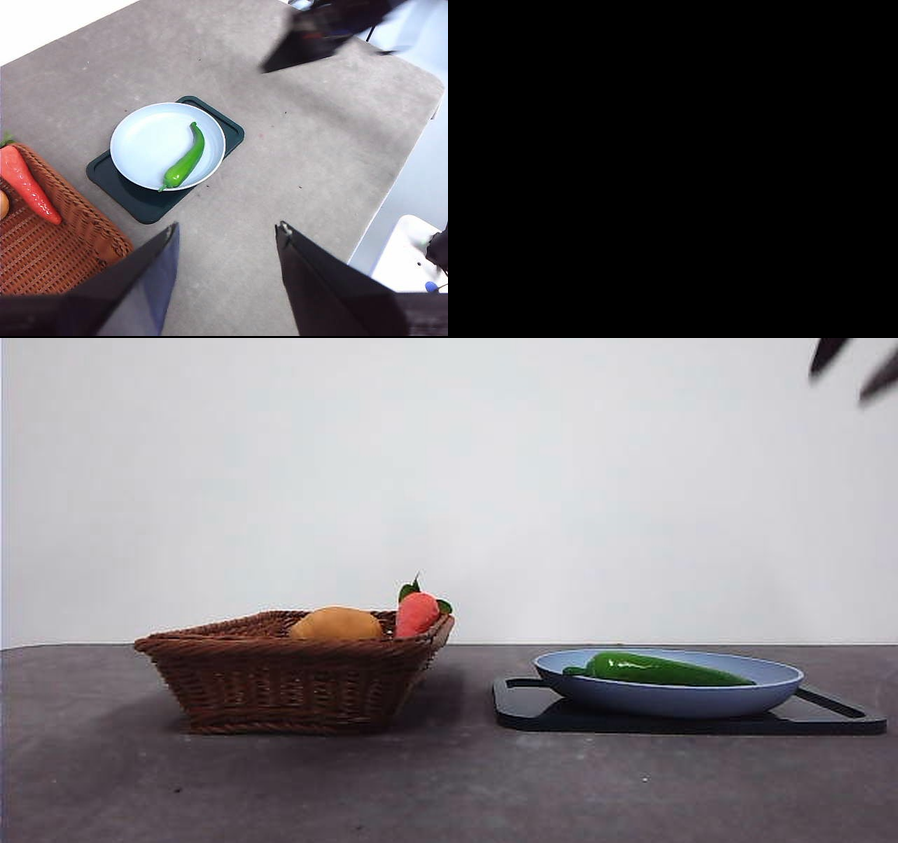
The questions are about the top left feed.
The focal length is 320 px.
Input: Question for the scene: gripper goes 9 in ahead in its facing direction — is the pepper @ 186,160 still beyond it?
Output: yes
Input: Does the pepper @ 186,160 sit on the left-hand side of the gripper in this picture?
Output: yes
